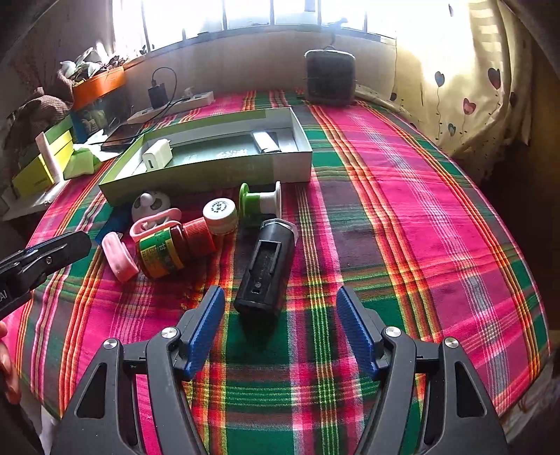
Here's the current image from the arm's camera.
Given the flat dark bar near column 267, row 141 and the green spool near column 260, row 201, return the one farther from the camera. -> flat dark bar
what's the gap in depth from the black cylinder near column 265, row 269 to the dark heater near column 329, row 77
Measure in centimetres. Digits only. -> 23.1
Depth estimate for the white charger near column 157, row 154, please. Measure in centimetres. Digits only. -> 22.3
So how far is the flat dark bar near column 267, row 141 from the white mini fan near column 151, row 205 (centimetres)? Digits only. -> 15.7
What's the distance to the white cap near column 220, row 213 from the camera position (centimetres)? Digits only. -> 16.0
